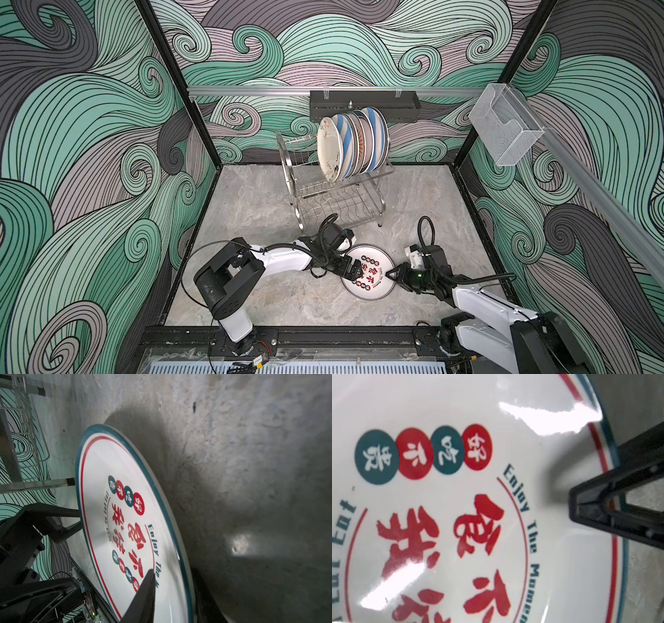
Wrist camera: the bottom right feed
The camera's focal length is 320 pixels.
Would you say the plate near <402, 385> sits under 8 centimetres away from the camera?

No.

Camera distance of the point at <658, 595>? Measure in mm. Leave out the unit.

291

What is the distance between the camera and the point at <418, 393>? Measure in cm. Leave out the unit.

12

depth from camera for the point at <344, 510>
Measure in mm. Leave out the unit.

102

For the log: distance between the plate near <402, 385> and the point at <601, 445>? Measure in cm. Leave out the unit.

11

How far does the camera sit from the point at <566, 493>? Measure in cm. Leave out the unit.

19

